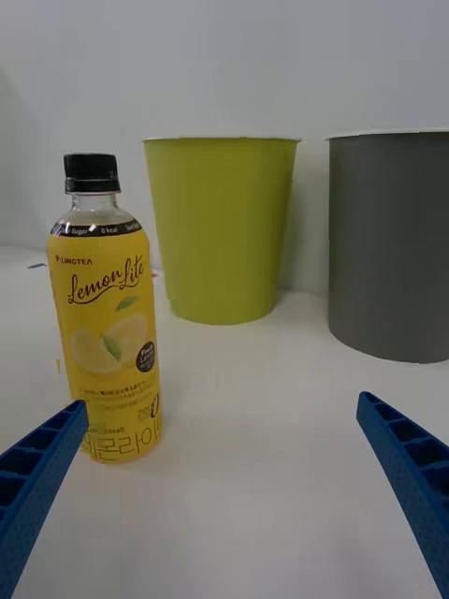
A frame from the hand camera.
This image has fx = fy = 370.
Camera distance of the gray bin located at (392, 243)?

35.1 cm

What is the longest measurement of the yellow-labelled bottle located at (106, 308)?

20.3 cm

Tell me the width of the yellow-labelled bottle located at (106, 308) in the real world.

6.1 cm

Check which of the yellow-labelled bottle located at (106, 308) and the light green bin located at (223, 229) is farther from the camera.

the light green bin

